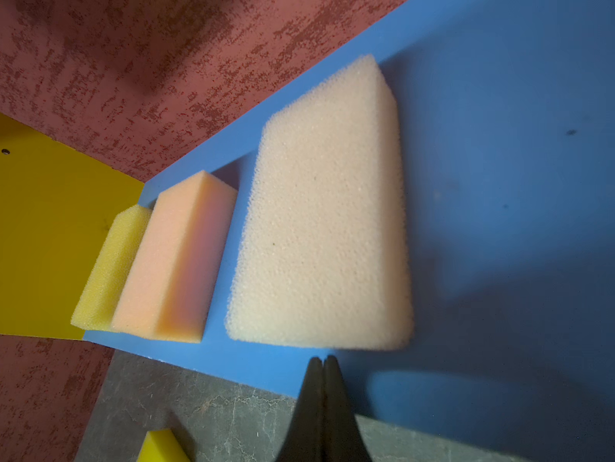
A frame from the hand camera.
What's the range from the camera to point (460, 72)?
Answer:
approx. 10.8 centimetres
Please verify whether the lens is less than 4 centimetres from the cream sponge at (325, 208).
Answer:
no
Point (588, 313) — depth?
Answer:
approx. 6.2 centimetres
What distance separates point (538, 133) from the camera?
Answer:
approx. 8.1 centimetres
camera to point (595, 272) distance pls
Answer:
approx. 6.3 centimetres
If I'm looking through this camera, how far away is point (484, 371)?
Answer:
approx. 7.1 centimetres
Which is the more distant of point (355, 261) and point (122, 438)?
Answer:
point (122, 438)
